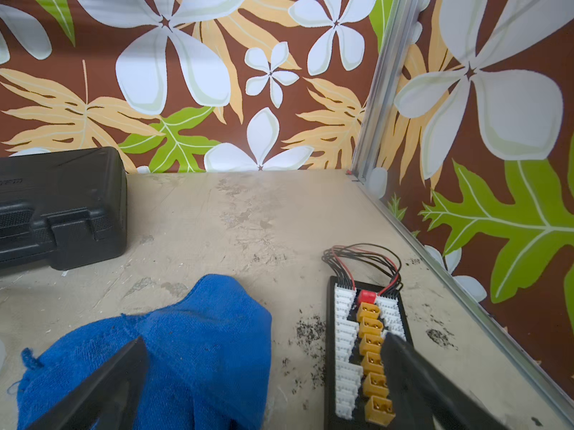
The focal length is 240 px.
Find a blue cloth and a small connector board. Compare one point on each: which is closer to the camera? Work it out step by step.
Blue cloth: pixel (207, 336), depth ≈ 17.5 cm
Small connector board: pixel (360, 321), depth ≈ 21.2 cm
Comparison: 17.5 < 21.2
Answer: blue cloth
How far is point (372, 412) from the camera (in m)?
0.156
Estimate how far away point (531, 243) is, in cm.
25.5
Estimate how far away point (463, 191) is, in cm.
32.8
